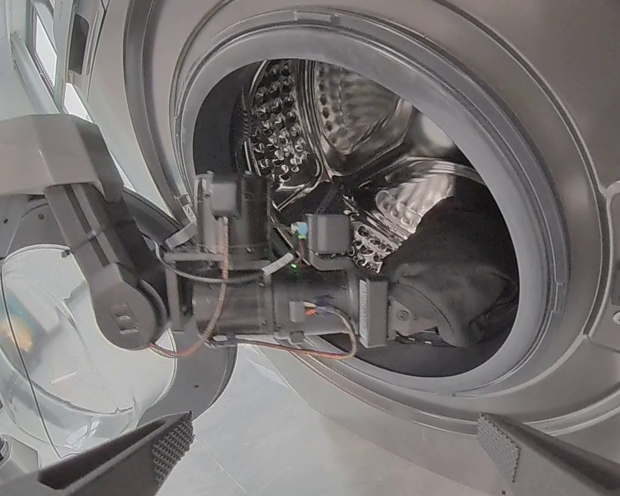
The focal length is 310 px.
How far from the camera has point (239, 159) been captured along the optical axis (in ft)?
1.052

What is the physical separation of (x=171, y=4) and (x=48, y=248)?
31.0 cm

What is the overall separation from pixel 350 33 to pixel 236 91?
0.472 ft

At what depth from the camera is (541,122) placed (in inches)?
3.43

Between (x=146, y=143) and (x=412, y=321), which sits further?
(x=146, y=143)

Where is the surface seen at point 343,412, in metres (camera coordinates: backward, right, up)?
(-0.479, 0.056, -0.280)

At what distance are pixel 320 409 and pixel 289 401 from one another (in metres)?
0.146

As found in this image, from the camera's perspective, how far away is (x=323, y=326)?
21.5 cm

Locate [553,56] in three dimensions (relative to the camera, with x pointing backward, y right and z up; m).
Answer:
(-0.071, 0.076, 0.063)

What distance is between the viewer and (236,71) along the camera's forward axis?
162 mm

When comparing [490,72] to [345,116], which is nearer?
[490,72]

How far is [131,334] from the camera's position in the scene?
7.89 inches

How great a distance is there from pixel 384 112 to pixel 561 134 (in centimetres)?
37.7

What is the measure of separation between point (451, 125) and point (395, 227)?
457mm

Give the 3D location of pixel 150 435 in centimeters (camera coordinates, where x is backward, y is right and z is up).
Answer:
(-7.4, -4.7, -5.3)

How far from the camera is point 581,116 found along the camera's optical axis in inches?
3.00

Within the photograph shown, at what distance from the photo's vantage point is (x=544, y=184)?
0.096m

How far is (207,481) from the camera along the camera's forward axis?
58.5cm

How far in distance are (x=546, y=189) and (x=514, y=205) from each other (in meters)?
0.015

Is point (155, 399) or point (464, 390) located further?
point (155, 399)

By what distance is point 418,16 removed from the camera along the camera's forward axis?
9.2 centimetres

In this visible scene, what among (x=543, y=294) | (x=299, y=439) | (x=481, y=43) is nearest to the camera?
(x=481, y=43)

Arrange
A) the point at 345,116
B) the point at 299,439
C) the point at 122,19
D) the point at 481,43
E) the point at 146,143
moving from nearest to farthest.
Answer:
the point at 481,43, the point at 122,19, the point at 146,143, the point at 345,116, the point at 299,439
